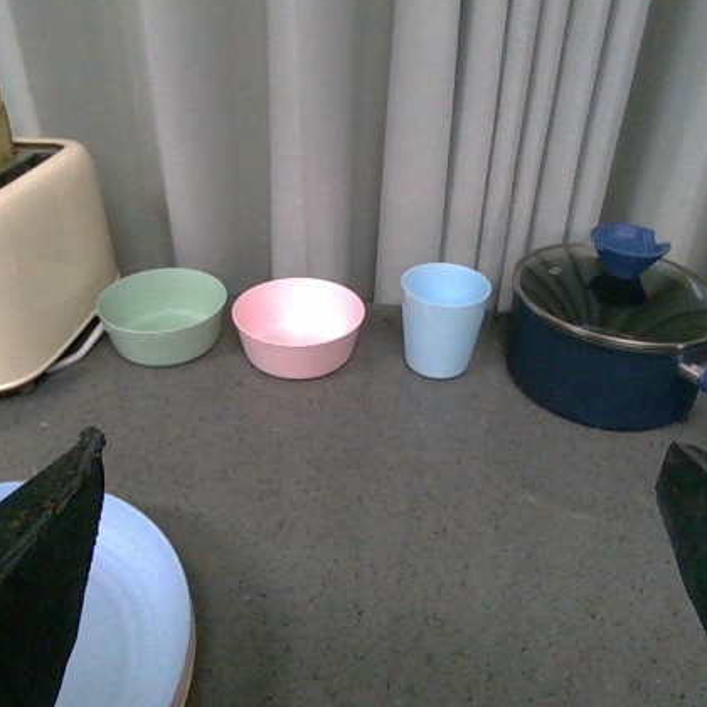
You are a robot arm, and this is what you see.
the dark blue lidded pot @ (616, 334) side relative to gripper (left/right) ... Right
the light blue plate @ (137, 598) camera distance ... 370 mm
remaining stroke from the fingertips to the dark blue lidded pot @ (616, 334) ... 344 mm
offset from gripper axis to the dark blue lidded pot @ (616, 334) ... Right: 210 mm / down: 192 mm
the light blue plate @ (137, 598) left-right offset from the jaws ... Left: 110 mm
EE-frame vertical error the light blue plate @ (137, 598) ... Down: 253 mm
